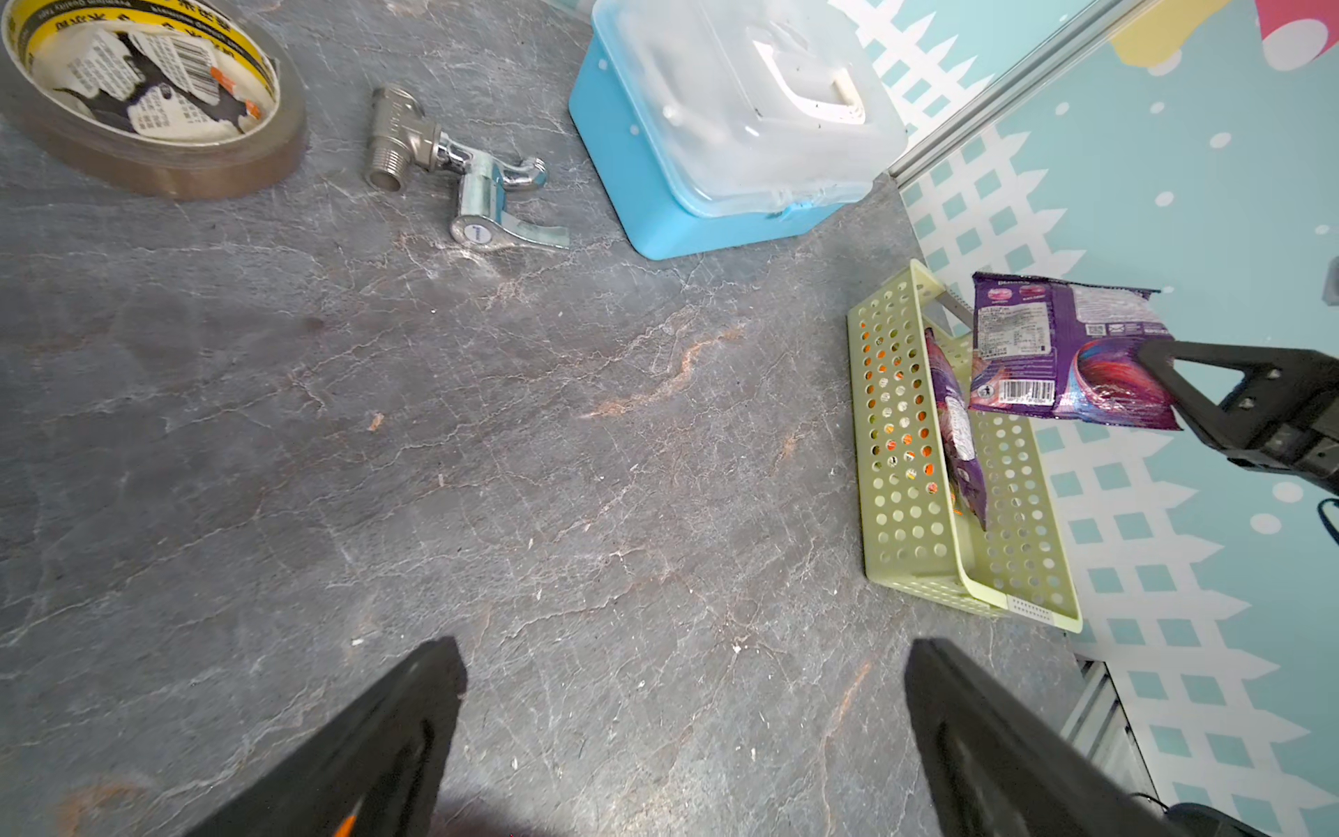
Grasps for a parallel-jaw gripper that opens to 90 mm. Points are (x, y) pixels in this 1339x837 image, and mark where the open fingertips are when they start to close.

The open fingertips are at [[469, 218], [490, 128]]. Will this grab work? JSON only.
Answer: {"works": false, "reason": "finger_hits_object"}

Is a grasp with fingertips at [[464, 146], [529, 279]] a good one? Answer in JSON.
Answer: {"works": true}

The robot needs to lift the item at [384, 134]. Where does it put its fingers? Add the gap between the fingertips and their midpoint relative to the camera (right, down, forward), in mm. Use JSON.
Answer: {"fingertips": [[493, 150], [558, 221]], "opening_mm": 57, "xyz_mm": [-100, -137, 313]}

